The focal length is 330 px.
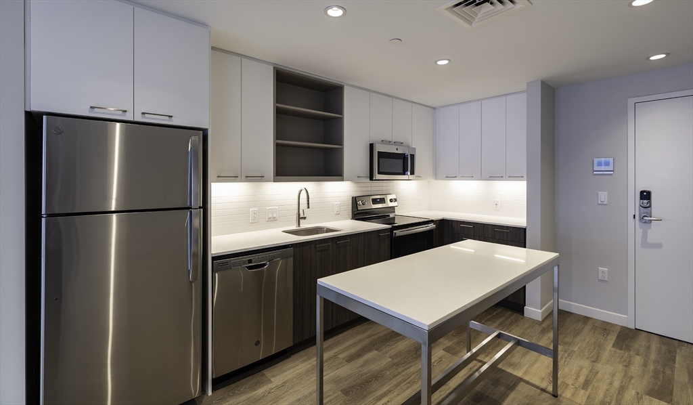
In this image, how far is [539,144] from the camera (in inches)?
132

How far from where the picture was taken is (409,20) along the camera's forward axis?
211 centimetres

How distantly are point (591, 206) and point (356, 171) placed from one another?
2.47 meters

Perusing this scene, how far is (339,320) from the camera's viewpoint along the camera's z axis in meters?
3.04

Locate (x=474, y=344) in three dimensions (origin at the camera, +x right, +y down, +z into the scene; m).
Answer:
(1.11, 1.23, 2.86)

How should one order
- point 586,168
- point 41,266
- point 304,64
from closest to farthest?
point 41,266
point 304,64
point 586,168

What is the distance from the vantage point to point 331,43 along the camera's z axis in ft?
8.09

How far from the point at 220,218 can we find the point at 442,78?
8.23ft

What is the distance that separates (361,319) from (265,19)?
2.73 meters

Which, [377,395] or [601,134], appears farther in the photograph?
[601,134]

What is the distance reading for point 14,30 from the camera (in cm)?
158

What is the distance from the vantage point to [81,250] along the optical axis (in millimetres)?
1713

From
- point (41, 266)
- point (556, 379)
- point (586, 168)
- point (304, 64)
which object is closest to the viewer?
point (41, 266)

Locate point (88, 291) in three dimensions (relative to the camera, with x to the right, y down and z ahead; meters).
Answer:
(-1.35, 0.47, 1.74)

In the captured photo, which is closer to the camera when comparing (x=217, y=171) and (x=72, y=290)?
(x=72, y=290)

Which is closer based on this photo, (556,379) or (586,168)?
(556,379)

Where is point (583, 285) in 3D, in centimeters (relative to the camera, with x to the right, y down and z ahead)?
(252, 88, 352)

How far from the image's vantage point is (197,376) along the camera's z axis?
213 centimetres

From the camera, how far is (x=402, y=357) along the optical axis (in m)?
2.68

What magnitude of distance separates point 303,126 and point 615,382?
3.33 metres

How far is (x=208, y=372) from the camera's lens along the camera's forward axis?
2.19 metres

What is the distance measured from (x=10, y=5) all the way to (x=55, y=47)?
228 mm

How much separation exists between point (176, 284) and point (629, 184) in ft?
13.1
